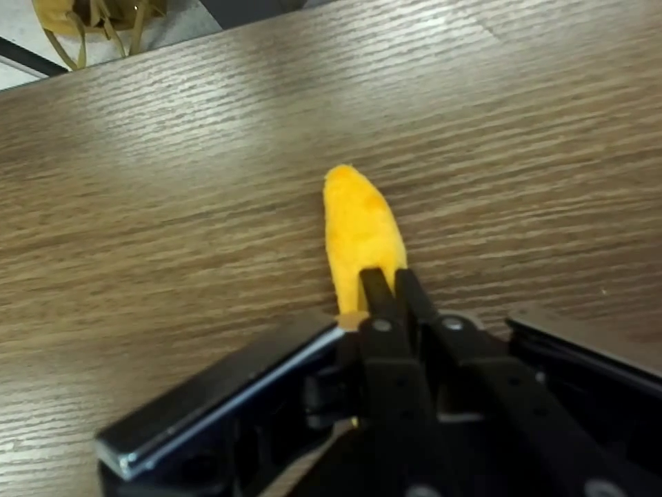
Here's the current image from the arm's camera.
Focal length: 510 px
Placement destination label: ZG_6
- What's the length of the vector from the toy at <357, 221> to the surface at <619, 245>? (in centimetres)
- 9.8 centimeters
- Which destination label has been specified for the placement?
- The label is ZG_6.
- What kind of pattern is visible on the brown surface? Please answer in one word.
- Woodgrain
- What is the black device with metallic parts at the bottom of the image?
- It is a mechanical gripper.
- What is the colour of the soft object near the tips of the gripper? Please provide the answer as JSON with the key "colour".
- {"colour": "yellow"}
